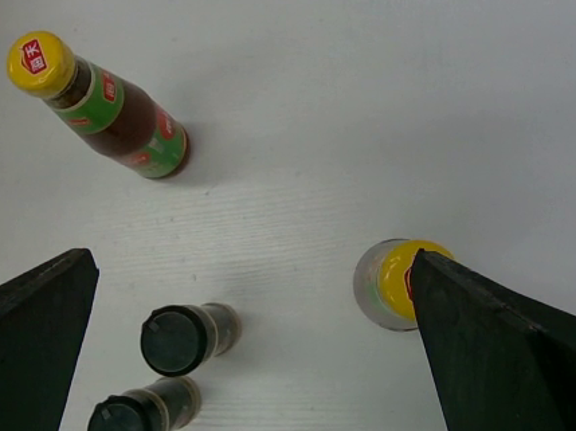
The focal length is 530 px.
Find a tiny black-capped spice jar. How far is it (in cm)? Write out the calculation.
Location: (180, 334)
Opposite edges: (189, 305), (193, 370)
Apparent size = sqrt((193 - 189)^2 + (370 - 305)^2) = 65 px
Actual size: about 3.7 cm
Distance from the camera = focal length * actual size / apparent size = 530 * 3.7 / 65 = 30.2 cm
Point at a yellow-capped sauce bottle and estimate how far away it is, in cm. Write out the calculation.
Location: (106, 109)
Opposite edges: (79, 134), (118, 76)
Apparent size = sqrt((118 - 79)^2 + (134 - 76)^2) = 70 px
Actual size: about 4.1 cm
Distance from the camera = focal length * actual size / apparent size = 530 * 4.1 / 70 = 31.0 cm
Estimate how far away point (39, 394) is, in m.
0.11
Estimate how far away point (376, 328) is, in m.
0.39
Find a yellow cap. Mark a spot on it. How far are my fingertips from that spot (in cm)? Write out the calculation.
Where the fingertips would meet: pixel (249, 258), depth: about 14.9 cm
Yellow cap: pixel (40, 58), depth: about 26.2 cm
Forward = object depth - fingertip depth = 26.2 - 14.9 = 11.3 cm
Right of the fingertips: about -10.4 cm
Down from the fingertips: about -8.3 cm
Total distance = sqrt(forward^2 + right^2 + down^2) = sqrt(11.3^2 + (-10.4)^2 + (-8.3)^2) = 17.5 cm
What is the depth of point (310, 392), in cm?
38.5
